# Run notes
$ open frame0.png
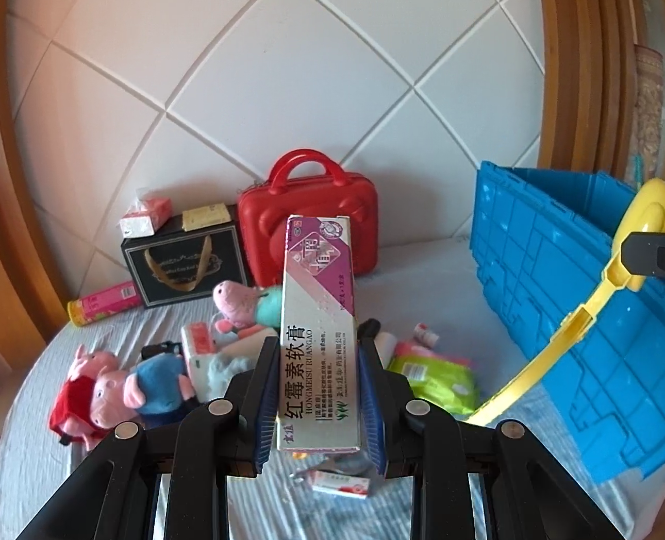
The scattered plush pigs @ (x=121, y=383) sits 0.40 meters from the camera.
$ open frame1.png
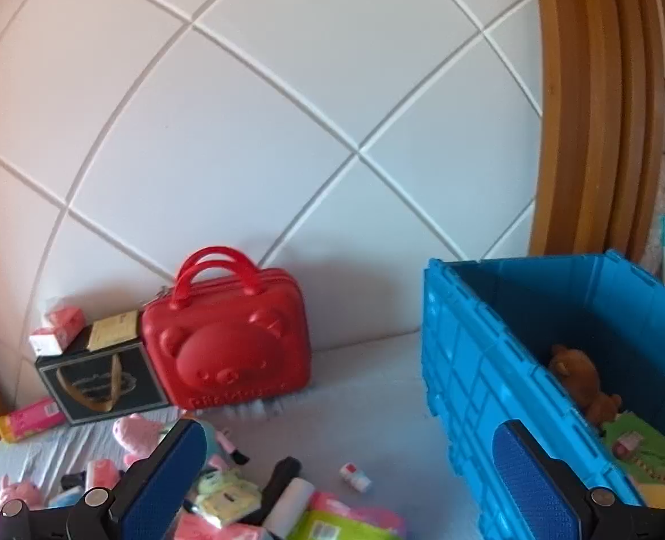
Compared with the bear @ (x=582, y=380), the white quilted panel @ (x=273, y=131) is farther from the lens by 0.17 meters.
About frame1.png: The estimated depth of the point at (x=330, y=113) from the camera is 0.64 meters.
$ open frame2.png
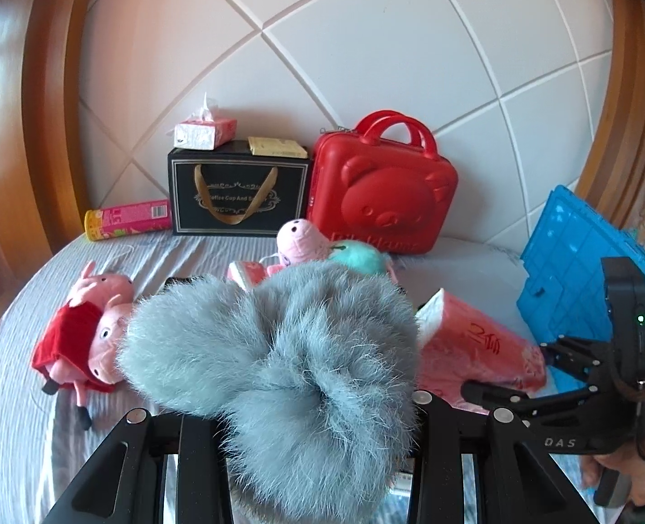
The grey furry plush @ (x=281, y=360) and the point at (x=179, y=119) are 0.65 meters apart.
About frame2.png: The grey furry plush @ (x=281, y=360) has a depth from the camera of 0.07 meters.
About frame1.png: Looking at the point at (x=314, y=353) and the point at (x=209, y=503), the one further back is the point at (x=314, y=353).
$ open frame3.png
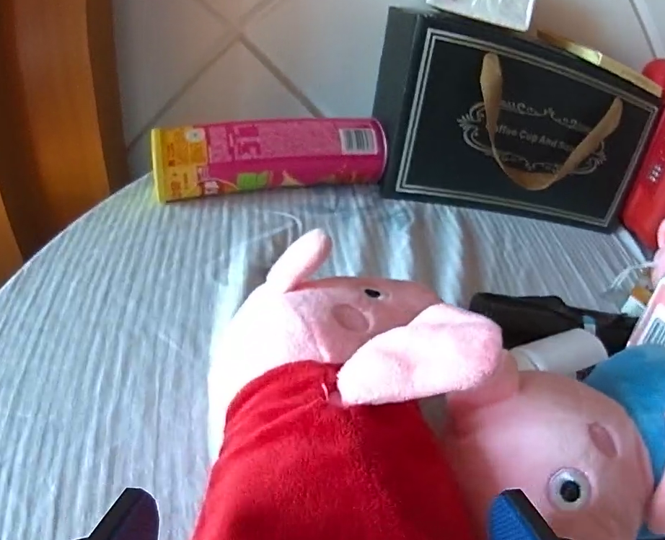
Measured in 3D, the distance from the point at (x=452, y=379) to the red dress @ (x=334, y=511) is 0.05 meters.
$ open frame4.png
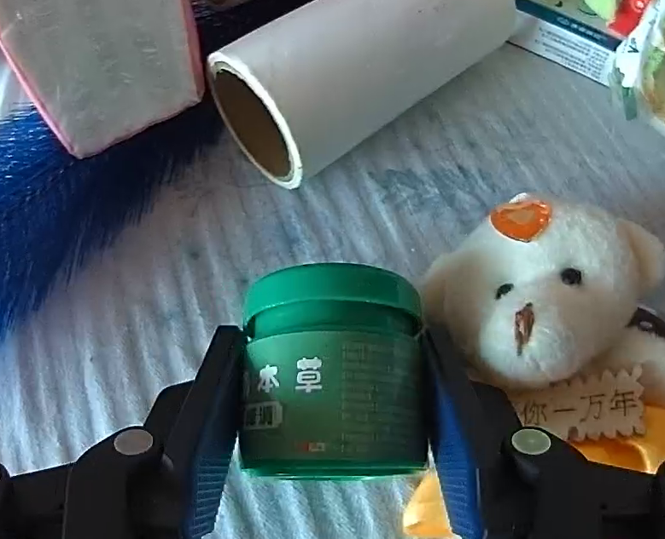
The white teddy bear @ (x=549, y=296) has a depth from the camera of 0.11 meters.
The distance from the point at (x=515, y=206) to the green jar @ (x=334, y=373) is 0.06 meters.
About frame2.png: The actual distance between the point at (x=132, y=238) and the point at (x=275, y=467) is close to 0.62 meters.
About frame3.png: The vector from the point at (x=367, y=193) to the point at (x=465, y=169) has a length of 0.10 meters.
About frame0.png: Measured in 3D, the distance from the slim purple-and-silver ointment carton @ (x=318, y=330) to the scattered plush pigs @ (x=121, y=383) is 0.46 meters.
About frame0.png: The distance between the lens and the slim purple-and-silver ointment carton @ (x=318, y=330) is 0.12 meters.
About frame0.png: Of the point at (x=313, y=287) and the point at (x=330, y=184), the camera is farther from the point at (x=330, y=184).
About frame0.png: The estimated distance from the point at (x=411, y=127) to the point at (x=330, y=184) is 0.30 meters.
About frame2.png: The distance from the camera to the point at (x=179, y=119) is 0.52 meters.
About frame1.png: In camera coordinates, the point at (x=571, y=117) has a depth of 0.62 meters.
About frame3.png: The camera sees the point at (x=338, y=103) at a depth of 0.52 meters.
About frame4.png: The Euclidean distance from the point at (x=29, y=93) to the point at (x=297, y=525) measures 0.13 meters.
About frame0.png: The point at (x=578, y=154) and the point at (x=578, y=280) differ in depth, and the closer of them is the point at (x=578, y=280).
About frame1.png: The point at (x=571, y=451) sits 0.19 meters from the camera.
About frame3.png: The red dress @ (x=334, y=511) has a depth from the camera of 0.11 meters.
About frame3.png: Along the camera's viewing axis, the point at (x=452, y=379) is 0.13 meters out.
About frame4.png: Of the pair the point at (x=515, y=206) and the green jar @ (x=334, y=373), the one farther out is the point at (x=515, y=206).
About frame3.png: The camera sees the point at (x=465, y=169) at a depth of 0.41 meters.
